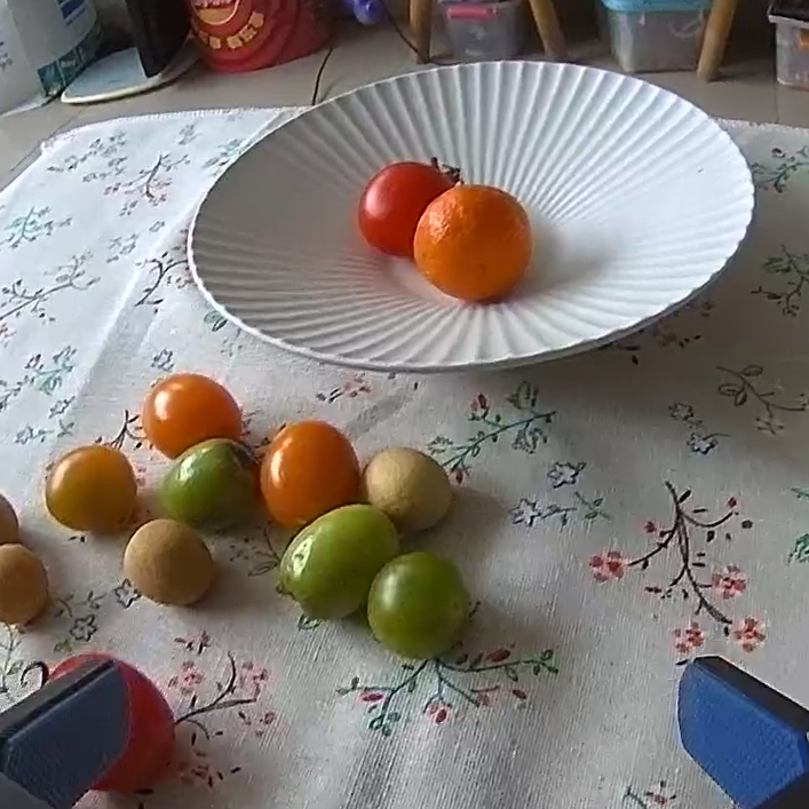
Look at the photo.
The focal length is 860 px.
Reading the scene left to right like a line of text, which comes first, the orange at [470, 245] or the red tomato at [153, 710]?
the red tomato
If paint floods the photo upward from the bottom, does the orange at [470, 245] stay clear of it longer than the red tomato at [153, 710]?
yes
In a selfie-style mirrored version of this photo, is the white plate at [636, 193] on the left side?
yes
If this shot were displayed unmirrored, unlike a selfie preview, is the orange at [470, 245] on the left or right of the red tomato at [153, 710]?
right
